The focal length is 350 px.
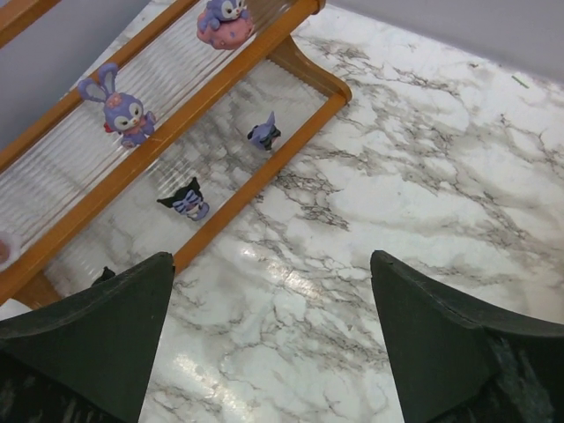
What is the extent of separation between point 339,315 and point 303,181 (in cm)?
18.1

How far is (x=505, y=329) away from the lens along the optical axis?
0.063 m

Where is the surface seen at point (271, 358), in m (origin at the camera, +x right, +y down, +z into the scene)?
(-0.015, 0.170, 0.405)

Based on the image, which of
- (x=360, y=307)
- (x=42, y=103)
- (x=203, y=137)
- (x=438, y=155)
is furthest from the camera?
(x=42, y=103)

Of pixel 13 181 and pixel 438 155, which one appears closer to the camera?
pixel 438 155

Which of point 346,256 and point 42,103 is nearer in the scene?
point 346,256

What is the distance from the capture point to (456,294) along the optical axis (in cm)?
9.3

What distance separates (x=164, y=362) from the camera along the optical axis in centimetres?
42.2

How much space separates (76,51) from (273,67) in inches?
14.82

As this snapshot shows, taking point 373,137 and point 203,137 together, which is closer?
point 373,137

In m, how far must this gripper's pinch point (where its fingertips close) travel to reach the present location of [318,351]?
0.291

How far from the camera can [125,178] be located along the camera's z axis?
1.084 ft

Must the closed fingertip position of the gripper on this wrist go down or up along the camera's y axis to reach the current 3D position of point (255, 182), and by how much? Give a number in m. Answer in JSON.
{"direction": "up", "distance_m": 0.060}

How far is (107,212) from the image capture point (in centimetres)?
50.5

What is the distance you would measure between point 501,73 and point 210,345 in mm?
542

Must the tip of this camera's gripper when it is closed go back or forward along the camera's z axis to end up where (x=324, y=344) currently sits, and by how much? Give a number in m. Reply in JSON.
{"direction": "forward", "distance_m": 0.252}

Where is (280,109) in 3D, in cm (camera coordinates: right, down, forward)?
(-0.6, -15.6, 52.0)

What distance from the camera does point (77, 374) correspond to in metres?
0.080

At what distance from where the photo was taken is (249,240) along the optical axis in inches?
18.07

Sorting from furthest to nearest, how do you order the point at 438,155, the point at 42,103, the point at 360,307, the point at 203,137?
the point at 42,103, the point at 203,137, the point at 438,155, the point at 360,307

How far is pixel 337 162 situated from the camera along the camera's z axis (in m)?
0.478

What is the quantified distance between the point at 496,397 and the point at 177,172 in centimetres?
49.9

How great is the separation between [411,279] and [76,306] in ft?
0.308

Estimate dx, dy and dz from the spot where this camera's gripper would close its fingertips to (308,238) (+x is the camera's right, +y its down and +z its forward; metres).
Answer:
(0.038, 0.013, 0.298)

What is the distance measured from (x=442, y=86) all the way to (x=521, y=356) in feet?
1.711

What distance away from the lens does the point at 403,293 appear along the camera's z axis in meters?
0.106

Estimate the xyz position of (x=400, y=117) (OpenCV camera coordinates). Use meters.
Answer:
(0.164, -0.135, 0.487)
